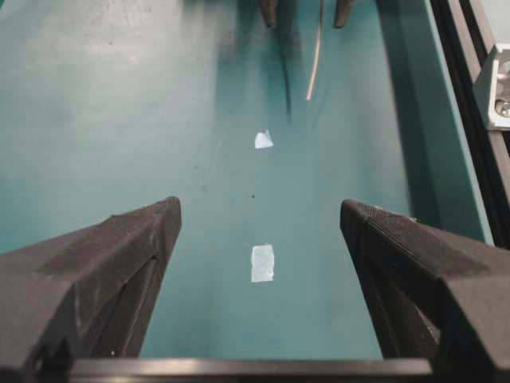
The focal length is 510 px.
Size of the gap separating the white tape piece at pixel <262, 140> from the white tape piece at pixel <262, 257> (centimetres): 5.7 centimetres
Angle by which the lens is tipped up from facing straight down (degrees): 34°
